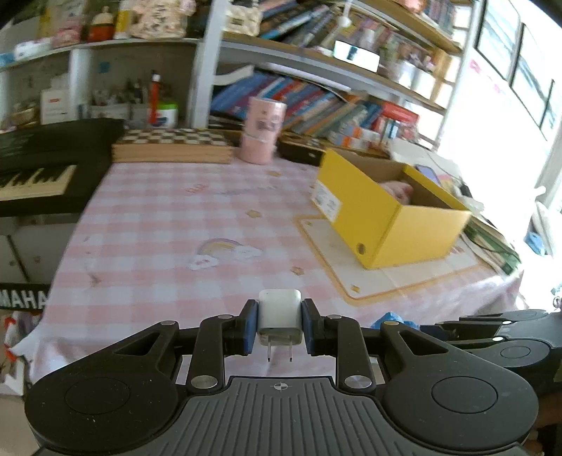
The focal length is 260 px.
Guess how far the pink checked table @ 169,225 is from the lens. Report lengths in metres. Roughly is fine. Digits only.
0.37

How far back from the lens is the spot at pixel 135,47 (metres)? Roughly is fine. Digits only.
0.62

Guess how far the spot at pixel 429,250 is from the lens. Report lengths in metres. Roughly is fine. Digits only.
0.43

Depth of the spot at pixel 340,412 from the viewer (metres)? Roughly is fine. Digits only.
0.05

The spot at pixel 187,172 is how far from the camera (metres)? Roughly is fine. Digits only.
0.52

Camera-to-spot at pixel 297,176 range (metres)? Roughly is fine. Digits only.
0.63

Say the depth of the spot at pixel 212,261. Report lengths in metres. Roughly is fine. Digits only.
0.33

